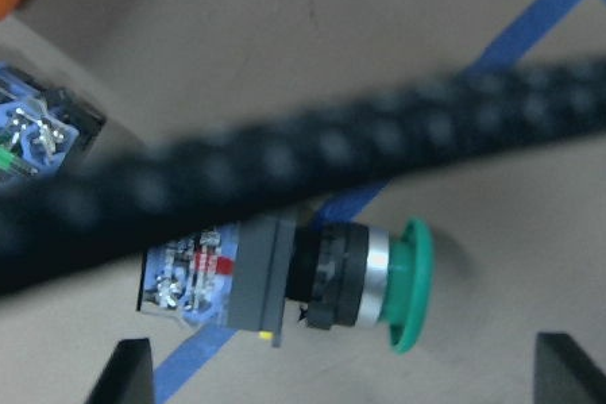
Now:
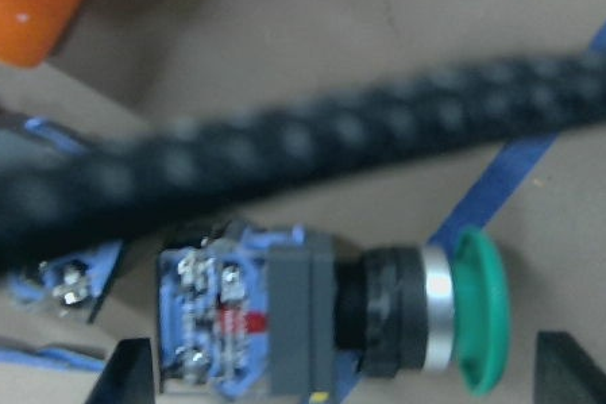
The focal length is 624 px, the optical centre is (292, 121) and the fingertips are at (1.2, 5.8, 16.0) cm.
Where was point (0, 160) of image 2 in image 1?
out of view
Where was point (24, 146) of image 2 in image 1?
out of view
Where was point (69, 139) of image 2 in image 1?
[24, 83]
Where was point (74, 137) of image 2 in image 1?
[30, 82]
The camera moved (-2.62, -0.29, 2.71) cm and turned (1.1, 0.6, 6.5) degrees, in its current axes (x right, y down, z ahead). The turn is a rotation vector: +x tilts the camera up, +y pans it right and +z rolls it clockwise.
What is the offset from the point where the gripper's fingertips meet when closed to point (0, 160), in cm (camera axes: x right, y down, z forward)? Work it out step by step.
In image 1: out of view, so can't triangulate
Depth by eye ≈ 14.1 cm
Right of the camera = (x - centre x) * depth / focal length = (0 - 292) * 14.1 / 624 = -6.6 cm
Down from the camera = (y - centre y) * depth / focal length = (160 - 121) * 14.1 / 624 = 0.9 cm
Offset = (right, down, depth) - fingertips = (-6.6, 0.9, 14.1) - (1.2, 5.8, 16.0) = (-7.8, -4.9, -1.9) cm
Would the fingertips close on that exact spot? no
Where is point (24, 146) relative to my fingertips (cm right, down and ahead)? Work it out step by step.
In image 1: out of view, so can't triangulate
Depth by eye ≈ 14.1 cm
Right of the camera = (x - centre x) * depth / focal length = (24 - 292) * 14.1 / 624 = -6.1 cm
Down from the camera = (y - centre y) * depth / focal length = (146 - 121) * 14.1 / 624 = 0.6 cm
Offset = (right, down, depth) - fingertips = (-6.1, 0.6, 14.1) - (1.2, 5.8, 16.0) = (-7.3, -5.2, -1.9) cm
Would the fingertips close on that exact spot? no
